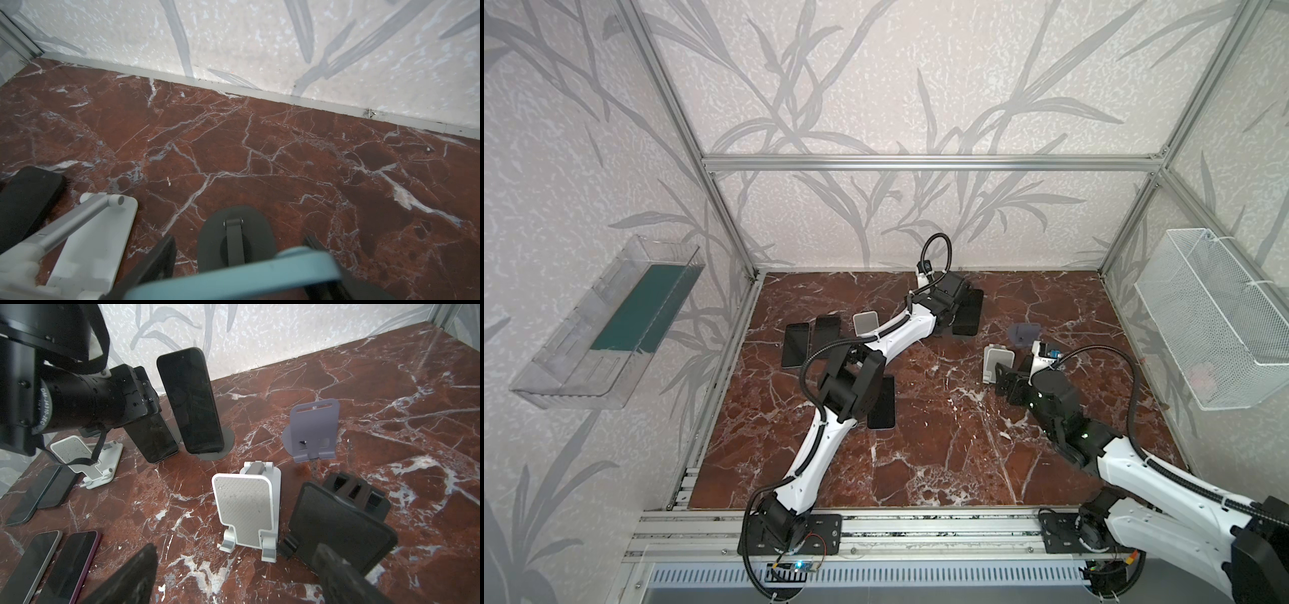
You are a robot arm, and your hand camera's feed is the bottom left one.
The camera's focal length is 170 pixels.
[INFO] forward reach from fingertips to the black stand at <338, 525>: 36 mm
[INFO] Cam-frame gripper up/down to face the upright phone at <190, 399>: up
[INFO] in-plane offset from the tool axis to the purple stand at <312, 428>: right 108 mm; up 15 mm
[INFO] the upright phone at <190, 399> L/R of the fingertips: left
